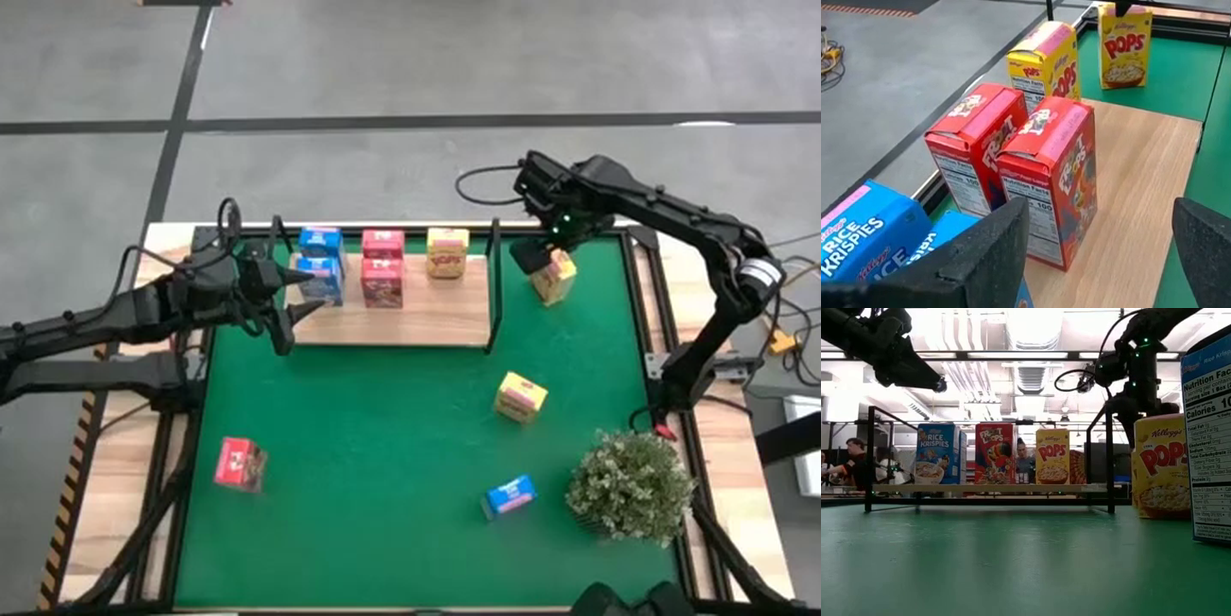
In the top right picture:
Operator: The gripper tips — how far from the blue boxes seen at (x=854, y=239)? In mm, please.
Robot: 141
